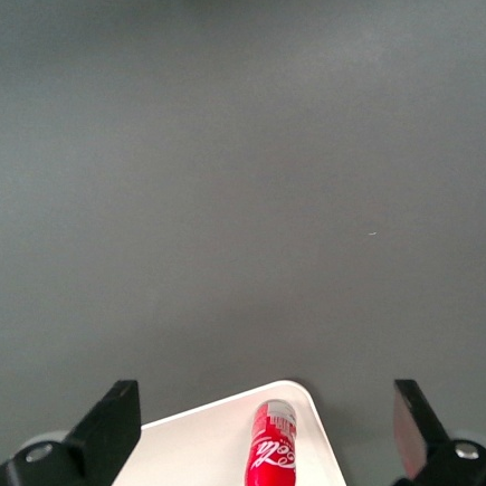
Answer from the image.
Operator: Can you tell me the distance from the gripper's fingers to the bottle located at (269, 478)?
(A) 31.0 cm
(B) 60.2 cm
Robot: (A) 31.0 cm
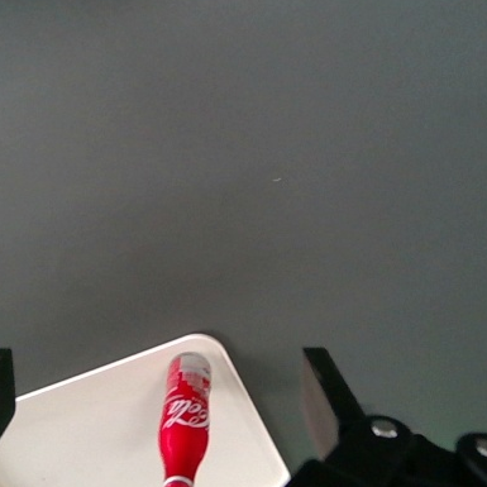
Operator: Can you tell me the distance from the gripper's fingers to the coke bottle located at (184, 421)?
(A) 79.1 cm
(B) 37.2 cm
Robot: (B) 37.2 cm
